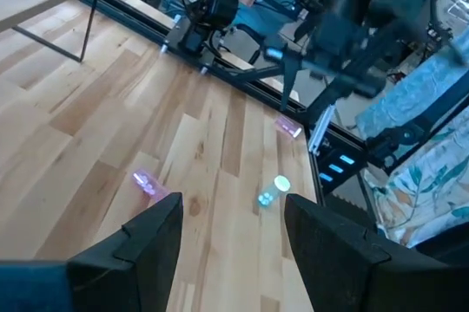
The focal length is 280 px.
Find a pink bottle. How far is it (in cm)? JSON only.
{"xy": [286, 125], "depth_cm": 72.2}
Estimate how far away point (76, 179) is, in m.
0.357
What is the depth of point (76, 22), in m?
0.577
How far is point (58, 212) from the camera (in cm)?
32.0
